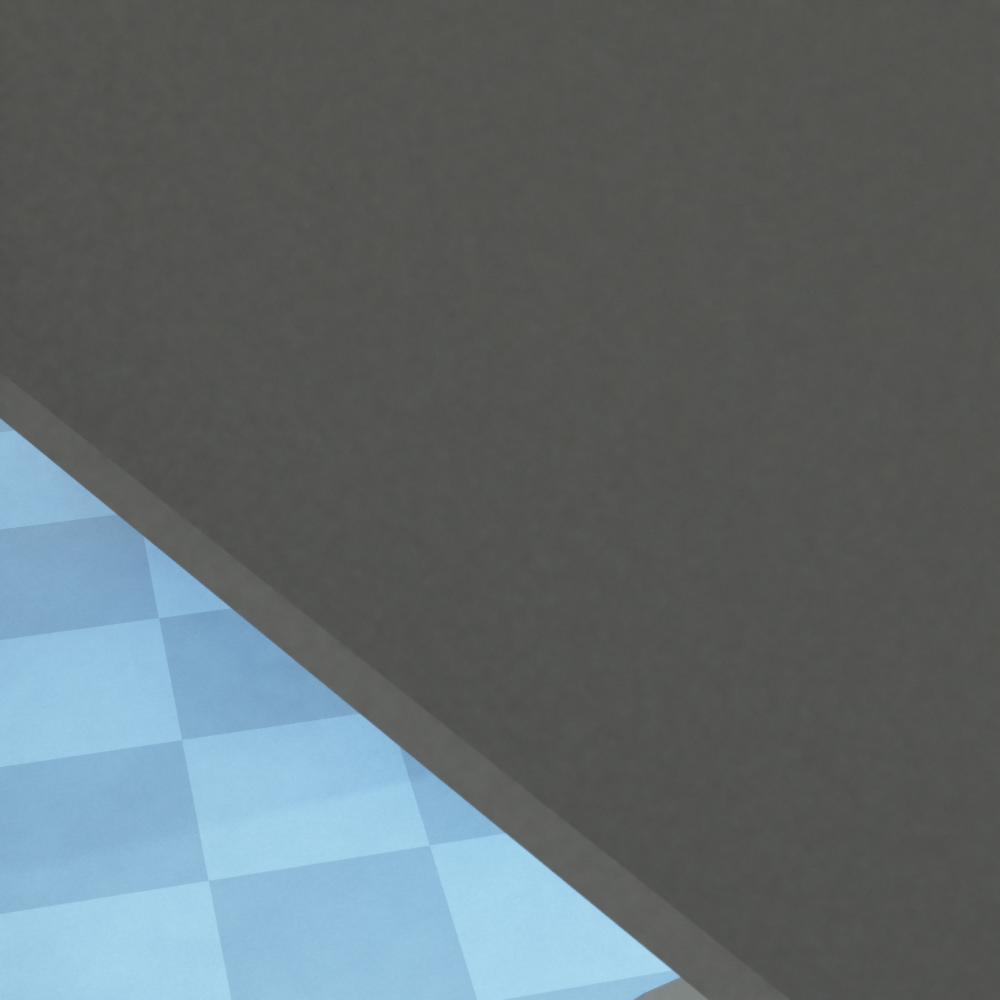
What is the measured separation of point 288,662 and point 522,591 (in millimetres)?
241

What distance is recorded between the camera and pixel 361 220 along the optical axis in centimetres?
28.4

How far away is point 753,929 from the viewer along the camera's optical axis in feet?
0.894

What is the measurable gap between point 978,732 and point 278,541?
0.427ft

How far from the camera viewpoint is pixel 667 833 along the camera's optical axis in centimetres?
28.0

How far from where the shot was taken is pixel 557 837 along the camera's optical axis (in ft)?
0.989

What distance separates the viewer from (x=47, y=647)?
525mm

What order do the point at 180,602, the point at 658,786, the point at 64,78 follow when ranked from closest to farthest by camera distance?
the point at 658,786
the point at 64,78
the point at 180,602

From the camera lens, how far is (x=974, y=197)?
204 millimetres

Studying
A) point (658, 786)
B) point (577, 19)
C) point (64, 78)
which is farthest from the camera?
point (64, 78)

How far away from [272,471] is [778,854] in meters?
0.099

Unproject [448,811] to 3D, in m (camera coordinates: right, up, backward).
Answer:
(-0.010, -0.063, -0.479)

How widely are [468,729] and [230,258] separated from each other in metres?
0.070

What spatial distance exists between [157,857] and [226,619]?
0.079 m

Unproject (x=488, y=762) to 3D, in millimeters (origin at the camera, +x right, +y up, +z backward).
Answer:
(-2, -34, -309)

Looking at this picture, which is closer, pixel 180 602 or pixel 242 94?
pixel 242 94

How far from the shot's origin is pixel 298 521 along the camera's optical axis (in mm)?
325

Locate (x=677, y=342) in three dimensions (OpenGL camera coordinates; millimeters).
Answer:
(18, 16, -244)

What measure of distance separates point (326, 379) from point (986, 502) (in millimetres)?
112

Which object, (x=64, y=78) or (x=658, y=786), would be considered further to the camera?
(x=64, y=78)

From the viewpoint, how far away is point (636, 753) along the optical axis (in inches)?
10.97

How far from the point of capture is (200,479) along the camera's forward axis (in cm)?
34.5

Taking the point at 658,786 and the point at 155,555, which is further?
the point at 155,555
